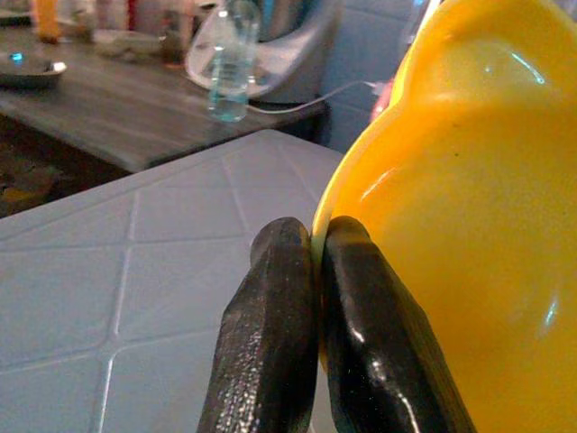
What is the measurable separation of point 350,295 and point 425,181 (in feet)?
0.267

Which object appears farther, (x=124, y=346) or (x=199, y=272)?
(x=199, y=272)

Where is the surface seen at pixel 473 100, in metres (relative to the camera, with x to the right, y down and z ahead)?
(0.066, -0.038, 0.129)

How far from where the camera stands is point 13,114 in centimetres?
47.6

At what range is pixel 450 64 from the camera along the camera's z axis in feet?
0.402

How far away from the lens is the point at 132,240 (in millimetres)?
268

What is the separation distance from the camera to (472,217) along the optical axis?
0.135 metres

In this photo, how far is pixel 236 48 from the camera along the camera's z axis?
0.604 meters

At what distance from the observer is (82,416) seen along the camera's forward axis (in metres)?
0.156

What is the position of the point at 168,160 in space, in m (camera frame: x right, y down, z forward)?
(-0.143, -0.057, 0.429)

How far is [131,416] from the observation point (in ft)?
0.526

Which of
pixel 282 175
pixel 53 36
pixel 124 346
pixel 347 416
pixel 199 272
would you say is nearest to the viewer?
pixel 347 416

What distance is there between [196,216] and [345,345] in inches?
10.75

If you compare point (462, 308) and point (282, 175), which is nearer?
point (462, 308)

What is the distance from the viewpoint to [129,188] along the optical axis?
1.098 feet

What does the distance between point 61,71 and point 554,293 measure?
2.453 ft

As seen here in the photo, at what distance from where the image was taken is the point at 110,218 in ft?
0.936

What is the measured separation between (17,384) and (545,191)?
0.234m

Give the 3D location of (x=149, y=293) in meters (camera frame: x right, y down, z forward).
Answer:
(-0.087, 0.053, 0.226)

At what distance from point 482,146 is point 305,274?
0.329 feet

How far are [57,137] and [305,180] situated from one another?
1.005 ft

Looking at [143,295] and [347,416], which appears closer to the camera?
[347,416]

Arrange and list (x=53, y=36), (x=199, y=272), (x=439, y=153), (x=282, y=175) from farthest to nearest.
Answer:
(x=53, y=36) > (x=282, y=175) > (x=199, y=272) > (x=439, y=153)
